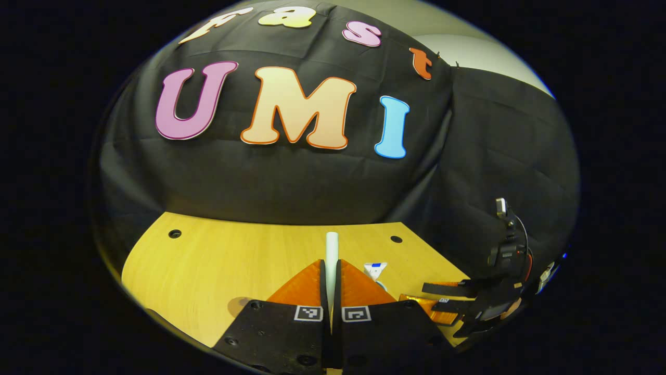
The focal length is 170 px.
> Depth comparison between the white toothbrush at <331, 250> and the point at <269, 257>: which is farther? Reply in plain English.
That would be the point at <269, 257>.
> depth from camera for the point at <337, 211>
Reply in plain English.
I'd say 68.3 cm.
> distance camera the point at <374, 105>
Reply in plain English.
Roughly 53.8 cm from the viewpoint.
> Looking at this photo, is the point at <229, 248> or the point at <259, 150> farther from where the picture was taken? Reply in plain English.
That's the point at <259, 150>.
